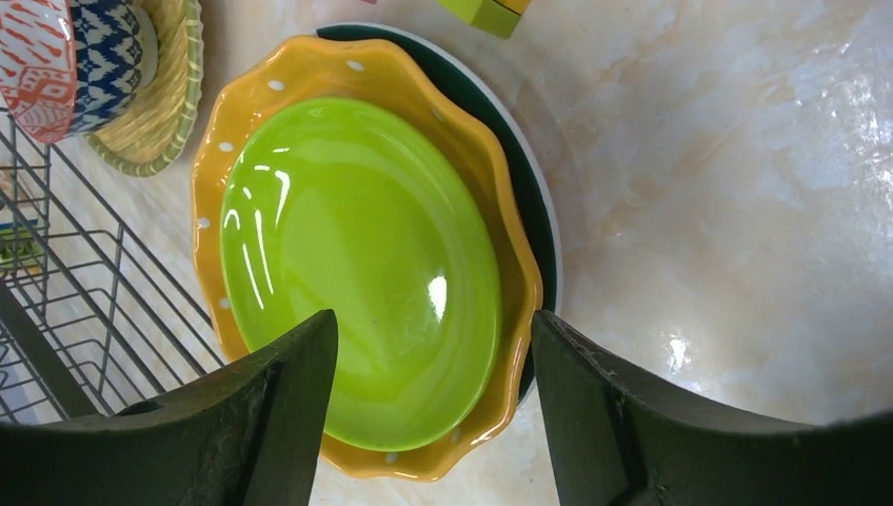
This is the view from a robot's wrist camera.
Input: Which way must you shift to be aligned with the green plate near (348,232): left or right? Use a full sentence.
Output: The green plate near (348,232) is positioned to the gripper's left.
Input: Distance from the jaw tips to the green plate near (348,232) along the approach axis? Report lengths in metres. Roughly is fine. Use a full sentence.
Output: In the gripper's forward direction, the gap from the tips to the green plate near (348,232) measures 0.05 m.
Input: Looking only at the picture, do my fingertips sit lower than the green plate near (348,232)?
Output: Yes.
